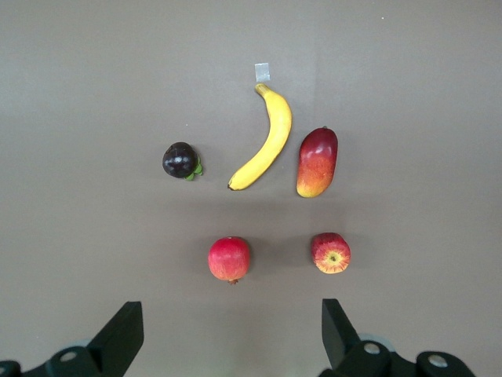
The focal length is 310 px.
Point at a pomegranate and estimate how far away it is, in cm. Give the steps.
Pixel: (229, 257)
Endpoints: (229, 236), (229, 282)
Apparent size = 282 - 236 = 46 px
Actual size ≈ 8.0 cm
Distance = focal length * actual size / apparent size = 310 * 8.0 / 46 = 53.9 cm
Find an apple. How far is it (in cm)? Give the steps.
Pixel: (330, 249)
Endpoints: (330, 232), (330, 273)
Apparent size = 273 - 232 = 41 px
Actual size ≈ 7.1 cm
Distance = focal length * actual size / apparent size = 310 * 7.1 / 41 = 53.7 cm
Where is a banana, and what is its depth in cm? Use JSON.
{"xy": [252, 170], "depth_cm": 52.7}
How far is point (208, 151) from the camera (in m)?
0.56
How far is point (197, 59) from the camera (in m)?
0.53
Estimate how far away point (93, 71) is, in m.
0.54
